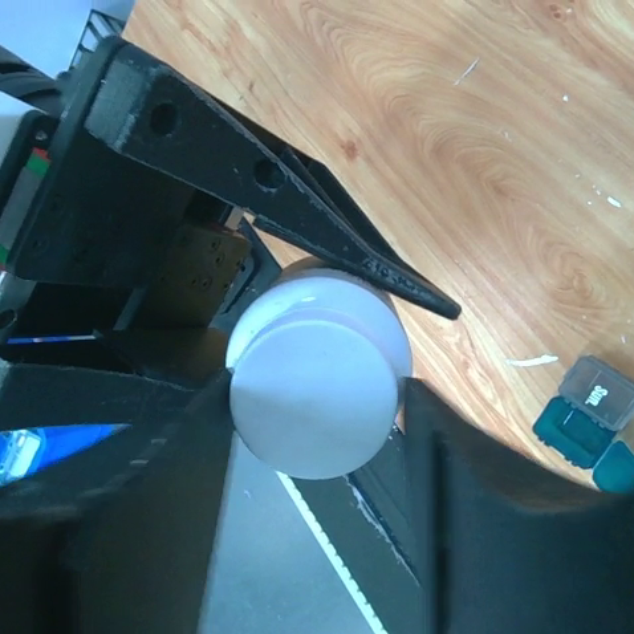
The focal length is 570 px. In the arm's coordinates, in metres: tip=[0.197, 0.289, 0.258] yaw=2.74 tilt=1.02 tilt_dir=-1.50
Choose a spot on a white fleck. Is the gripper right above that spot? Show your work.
White fleck: pixel (545, 358)
Going straight down, the gripper lands at: (316, 383)
Offset right in the image ≈ -0.018 m, after correcting for the viewing angle (in raw pixels, the point is right of the landing spot)
Offset up in the image ≈ -0.014 m, after correcting for the viewing angle (in raw pixels, the point is above the landing spot)
Image right, in the arm's axes = (cos(yaw), sin(yaw)) = (cos(2.74), sin(2.74)) = (-0.920, 0.391)
Image up, in the arm's axes = (-sin(yaw), cos(yaw)) = (-0.391, -0.920)
Move = offset right × image right + offset up × image up = -0.018 × (-0.920, 0.391) + (-0.014) × (-0.391, -0.920) = (0.022, 0.006) m
New position = tip + move = (0.197, 0.289) + (0.022, 0.006) = (0.219, 0.295) m
Length of the move = √(0.022² + 0.006²) = 0.023 m
Lined up (within 0.02 m)? 0.023 ≥ 0.02, so no
